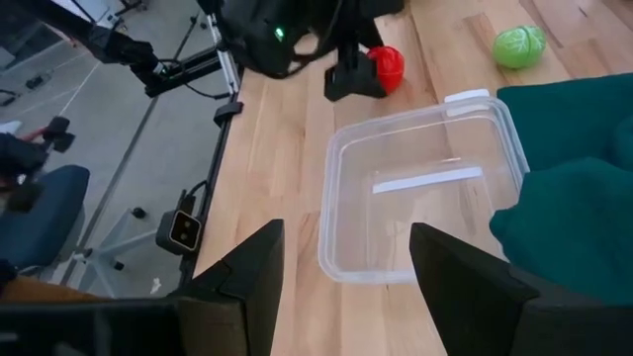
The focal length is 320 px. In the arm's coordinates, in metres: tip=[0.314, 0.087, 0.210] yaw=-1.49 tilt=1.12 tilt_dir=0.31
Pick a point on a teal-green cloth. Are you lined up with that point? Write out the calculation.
Teal-green cloth: pixel (564, 232)
Spot straight below the gripper: below the picture
Offset right in the picture ~ 0.095 m
Offset up in the picture ~ 0.040 m
Picture right, in the arm's axes = (cos(yaw), sin(yaw)) = (cos(-1.49), sin(-1.49)) = (0.081, -0.997)
Picture up, in the arm's axes = (-sin(yaw), cos(yaw)) = (0.997, 0.081)
Move = offset right * picture right + offset up * picture up = 0.095 * (0.081, -0.997) + 0.040 * (0.997, 0.081) = (0.048, -0.091) m
Target = tip + move = (0.314, 0.087) + (0.048, -0.091) = (0.362, -0.004) m
Distance to move = sqrt(0.048**2 + (-0.091)**2) = 0.103 m
Lined up (within 0.02 m)? 0.103 >= 0.02, so no
